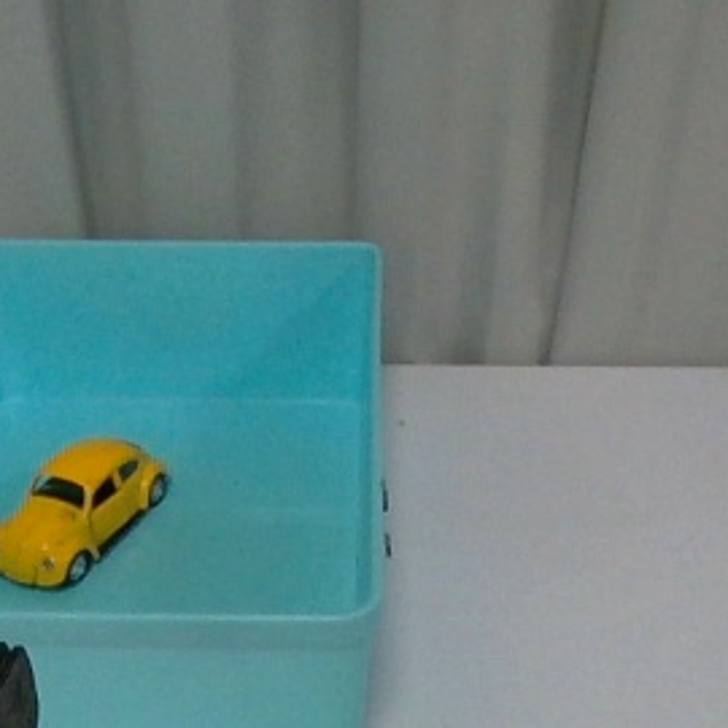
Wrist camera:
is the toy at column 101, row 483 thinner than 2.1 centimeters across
nope
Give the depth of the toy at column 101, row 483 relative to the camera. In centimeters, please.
49.8 centimeters
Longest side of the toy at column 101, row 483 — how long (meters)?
0.087 meters
